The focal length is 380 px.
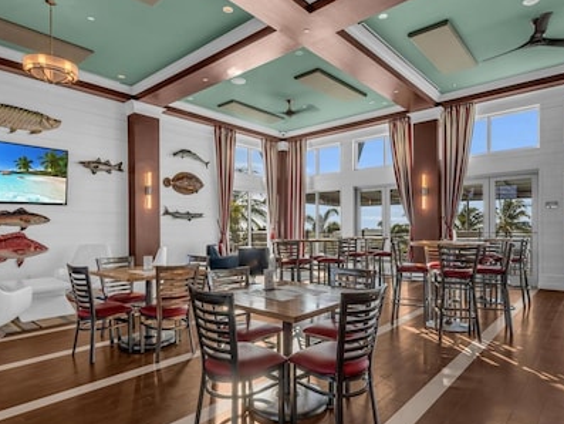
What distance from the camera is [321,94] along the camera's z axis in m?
7.58

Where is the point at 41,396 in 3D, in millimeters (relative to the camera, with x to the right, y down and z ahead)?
(-1817, 1398, 2867)

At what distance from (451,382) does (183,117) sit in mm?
7341

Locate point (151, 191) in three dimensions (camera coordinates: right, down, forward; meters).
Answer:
(-2.62, -0.40, 7.68)

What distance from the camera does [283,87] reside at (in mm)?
7222

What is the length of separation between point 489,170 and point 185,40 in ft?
20.3

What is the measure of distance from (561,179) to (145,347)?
7432mm

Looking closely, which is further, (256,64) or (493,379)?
(256,64)

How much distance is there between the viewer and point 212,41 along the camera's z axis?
5547 mm

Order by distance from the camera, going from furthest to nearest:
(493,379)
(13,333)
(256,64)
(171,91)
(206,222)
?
1. (206,222)
2. (171,91)
3. (256,64)
4. (13,333)
5. (493,379)

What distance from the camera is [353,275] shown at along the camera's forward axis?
11.4 ft

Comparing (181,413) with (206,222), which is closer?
(181,413)

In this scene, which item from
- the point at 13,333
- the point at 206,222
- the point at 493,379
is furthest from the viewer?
the point at 206,222

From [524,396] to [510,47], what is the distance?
5087 mm

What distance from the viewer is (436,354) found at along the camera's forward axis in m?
3.64

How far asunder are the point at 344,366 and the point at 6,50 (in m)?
6.57

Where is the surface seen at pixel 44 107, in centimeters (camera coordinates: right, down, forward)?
(-394, -173, 645)

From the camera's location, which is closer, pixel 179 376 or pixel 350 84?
pixel 179 376

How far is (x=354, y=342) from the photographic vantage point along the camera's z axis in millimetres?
2187

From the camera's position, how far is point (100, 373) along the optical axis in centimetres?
329

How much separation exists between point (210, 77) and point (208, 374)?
5.00 m

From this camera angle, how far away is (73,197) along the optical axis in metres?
6.75

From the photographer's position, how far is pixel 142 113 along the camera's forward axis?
24.6ft
